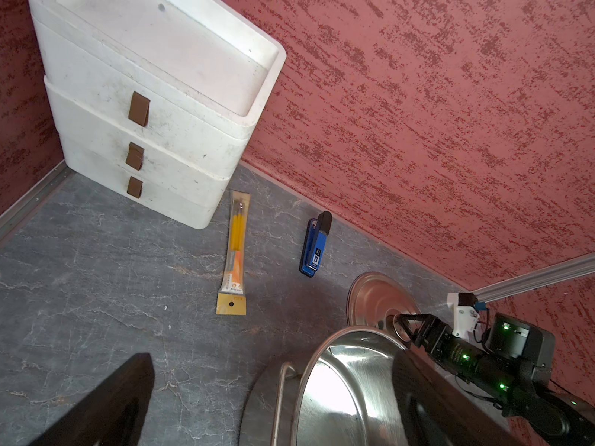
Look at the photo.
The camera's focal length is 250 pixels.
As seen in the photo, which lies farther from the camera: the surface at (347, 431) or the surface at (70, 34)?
That's the surface at (347, 431).
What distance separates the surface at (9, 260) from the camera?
I'd say 306 mm.
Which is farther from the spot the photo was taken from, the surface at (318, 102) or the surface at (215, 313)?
That would be the surface at (318, 102).
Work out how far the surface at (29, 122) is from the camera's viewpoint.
Roughly 337 mm.
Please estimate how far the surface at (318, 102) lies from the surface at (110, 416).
roughly 549 mm
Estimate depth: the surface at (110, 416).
About 68 mm.
